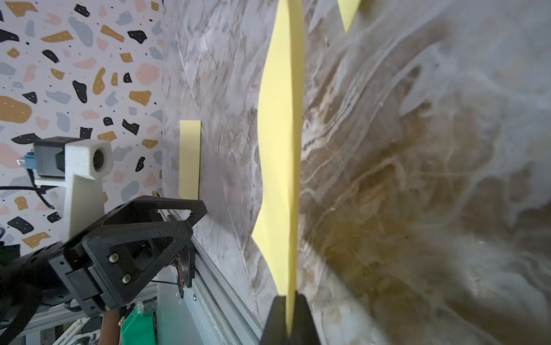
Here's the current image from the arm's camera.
Operator: i need the depth for the surface at <510, 239>
Measure in centimetres.
Robot: 7.9 cm
Operator: Camera distance of the surface at <368, 292>, in centimetres?
Robot: 12.9 cm
Operator: the depth at the surface at <397, 332>, in centimetres?
Robot: 11.5 cm
Operator: Quick one: depth of the surface at <330, 211>, in centimetres?
Robot: 15.2 cm
Operator: Quick one: the surface at <330, 17> nearer the lens than the surface at <211, 93>? (Y/N)
Robot: Y
Operator: Distance from the surface at <330, 17> to the surface at <397, 332>, in centimetres?
Robot: 17.3 cm
Operator: Estimate how far from the lens the surface at <381, 195> is. Measure in centimetres.
Robot: 12.2 cm
